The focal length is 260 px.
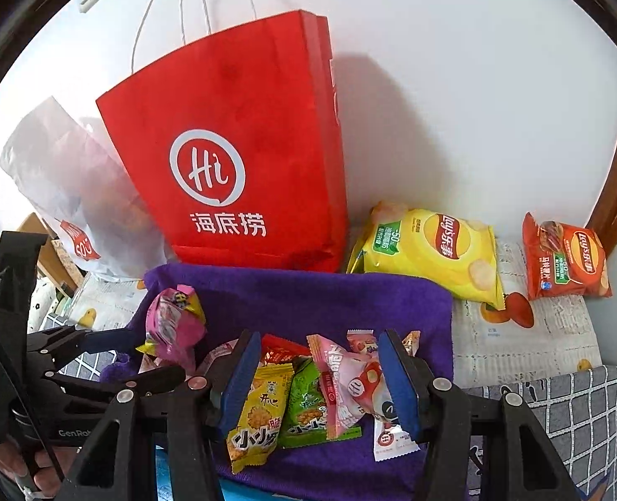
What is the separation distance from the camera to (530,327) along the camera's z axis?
8.17 inches

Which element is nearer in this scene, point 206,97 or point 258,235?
point 206,97

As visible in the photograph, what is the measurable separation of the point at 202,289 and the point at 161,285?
59 mm

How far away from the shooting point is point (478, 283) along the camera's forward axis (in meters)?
0.23

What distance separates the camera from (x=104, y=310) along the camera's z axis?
311 mm

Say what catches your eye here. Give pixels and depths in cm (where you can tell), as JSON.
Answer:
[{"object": "green packet", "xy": [310, 405], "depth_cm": 15.8}, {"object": "yellow chips bag", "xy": [436, 251], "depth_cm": 25.8}, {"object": "pink packet", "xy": [172, 326], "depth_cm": 20.7}, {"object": "orange-red chips bag", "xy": [565, 259]}, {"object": "yellow packet", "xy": [260, 409], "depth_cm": 15.0}, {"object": "white plastic bag", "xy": [65, 185]}]

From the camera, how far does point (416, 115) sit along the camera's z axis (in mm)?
243

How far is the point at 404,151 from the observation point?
0.28m

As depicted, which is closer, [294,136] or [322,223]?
[294,136]

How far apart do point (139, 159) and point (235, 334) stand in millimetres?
217

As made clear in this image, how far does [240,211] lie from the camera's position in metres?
0.24

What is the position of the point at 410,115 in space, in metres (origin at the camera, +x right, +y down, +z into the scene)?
(0.112, -0.155, 0.244)

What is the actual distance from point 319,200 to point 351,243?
12.6cm

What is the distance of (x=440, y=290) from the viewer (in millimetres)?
222

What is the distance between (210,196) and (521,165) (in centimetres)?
38.0

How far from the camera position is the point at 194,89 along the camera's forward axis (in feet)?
0.52

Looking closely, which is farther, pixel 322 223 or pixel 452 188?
pixel 452 188

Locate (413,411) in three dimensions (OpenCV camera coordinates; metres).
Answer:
(0.032, 0.049, 0.063)
